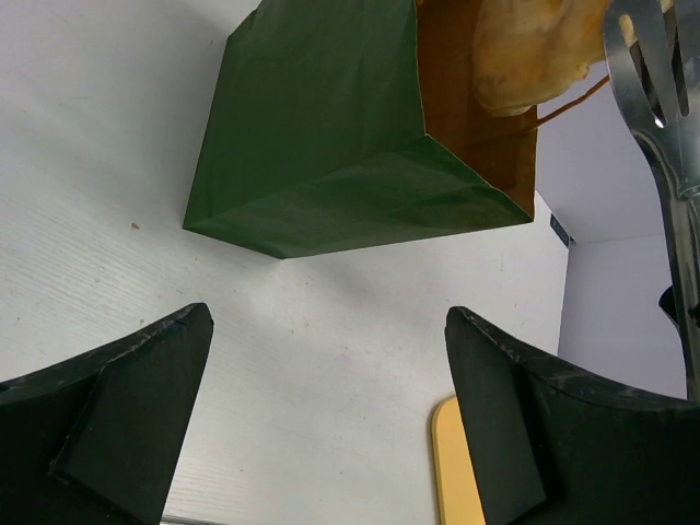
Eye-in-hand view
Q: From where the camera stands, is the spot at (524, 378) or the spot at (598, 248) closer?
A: Between the spot at (524, 378) and the spot at (598, 248), the one that comes first in depth is the spot at (524, 378).
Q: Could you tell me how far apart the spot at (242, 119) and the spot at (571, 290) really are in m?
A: The 3D distance between the spot at (242, 119) and the spot at (571, 290) comes to 0.923 metres.
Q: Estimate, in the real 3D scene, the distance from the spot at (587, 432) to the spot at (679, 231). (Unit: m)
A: Measured in 3D, the distance from the spot at (587, 432) to the spot at (679, 231) is 0.164 metres.
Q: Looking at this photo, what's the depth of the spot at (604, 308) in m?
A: The distance from the camera to the spot at (604, 308) comes out to 0.935 metres.
